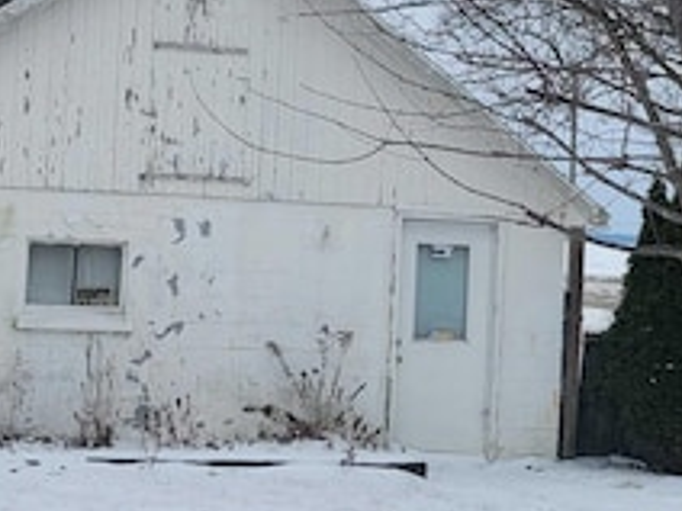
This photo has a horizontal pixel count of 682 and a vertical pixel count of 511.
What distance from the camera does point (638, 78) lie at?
18.0 ft

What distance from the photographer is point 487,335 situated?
13.7 metres

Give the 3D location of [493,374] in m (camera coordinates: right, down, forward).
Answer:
(1.35, 1.06, 13.69)

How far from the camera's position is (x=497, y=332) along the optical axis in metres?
13.7

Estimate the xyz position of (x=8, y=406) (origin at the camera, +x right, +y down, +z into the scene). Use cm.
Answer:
(-280, 127, 1254)

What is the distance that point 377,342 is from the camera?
13.3 meters

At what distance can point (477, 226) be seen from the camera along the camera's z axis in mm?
13613

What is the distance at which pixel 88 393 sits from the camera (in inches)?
500

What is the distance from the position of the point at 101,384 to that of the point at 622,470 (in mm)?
4656

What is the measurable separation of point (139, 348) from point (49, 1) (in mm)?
3038

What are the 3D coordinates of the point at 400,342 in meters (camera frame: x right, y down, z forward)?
(0.51, 0.76, 13.39)

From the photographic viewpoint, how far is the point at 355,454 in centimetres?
1245

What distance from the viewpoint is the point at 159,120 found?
1282 cm

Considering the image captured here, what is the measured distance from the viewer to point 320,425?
1311 centimetres
